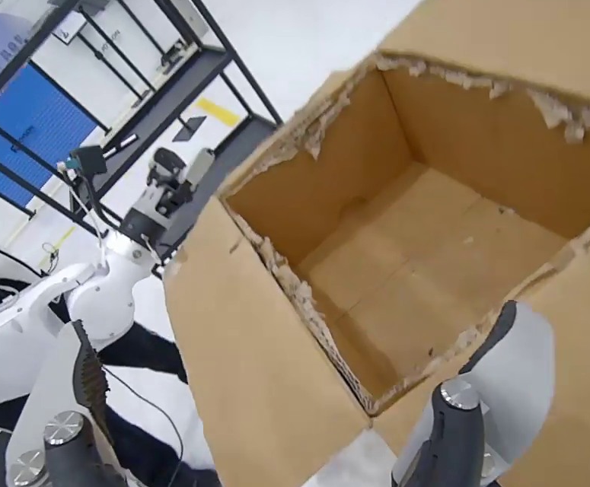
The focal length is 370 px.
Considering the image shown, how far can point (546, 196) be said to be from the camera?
337 mm

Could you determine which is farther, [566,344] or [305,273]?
[305,273]

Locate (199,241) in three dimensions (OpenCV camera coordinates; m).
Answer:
(-0.101, 0.001, 0.389)

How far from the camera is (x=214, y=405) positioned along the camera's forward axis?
0.258m

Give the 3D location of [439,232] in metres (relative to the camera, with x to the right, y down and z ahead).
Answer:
(0.164, -0.011, 0.423)

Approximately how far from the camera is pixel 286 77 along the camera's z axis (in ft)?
8.534

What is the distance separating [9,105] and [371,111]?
4.505 metres

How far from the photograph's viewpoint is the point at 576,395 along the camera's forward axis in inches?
5.99

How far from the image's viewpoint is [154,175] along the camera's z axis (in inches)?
21.41

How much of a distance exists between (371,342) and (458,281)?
0.112 metres

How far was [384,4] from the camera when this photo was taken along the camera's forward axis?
7.961ft

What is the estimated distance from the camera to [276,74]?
2.708 meters

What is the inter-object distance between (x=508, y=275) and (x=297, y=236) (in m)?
0.248

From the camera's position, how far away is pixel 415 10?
0.386m

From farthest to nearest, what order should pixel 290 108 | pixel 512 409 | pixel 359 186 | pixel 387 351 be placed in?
pixel 290 108
pixel 359 186
pixel 387 351
pixel 512 409

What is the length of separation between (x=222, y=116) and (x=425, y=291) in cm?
285.6

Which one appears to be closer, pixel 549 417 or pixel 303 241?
pixel 549 417

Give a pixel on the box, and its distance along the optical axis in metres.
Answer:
(433, 217), 0.439 metres
